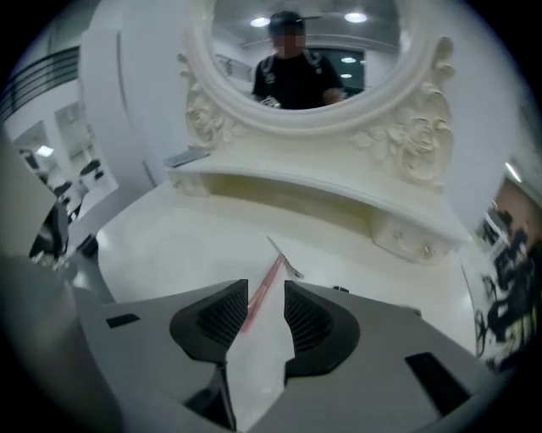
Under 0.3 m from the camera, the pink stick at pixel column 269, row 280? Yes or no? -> Yes.
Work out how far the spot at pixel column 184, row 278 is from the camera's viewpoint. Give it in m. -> 0.153 m.
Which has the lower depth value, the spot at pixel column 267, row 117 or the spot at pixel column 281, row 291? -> The spot at pixel column 281, row 291.
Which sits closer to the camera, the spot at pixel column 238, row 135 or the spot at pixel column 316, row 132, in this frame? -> The spot at pixel column 316, row 132.
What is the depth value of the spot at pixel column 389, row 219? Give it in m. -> 0.154 m.
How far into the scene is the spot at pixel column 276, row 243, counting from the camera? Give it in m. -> 0.202 m.
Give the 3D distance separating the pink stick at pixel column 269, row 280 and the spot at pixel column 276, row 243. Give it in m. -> 0.062 m.
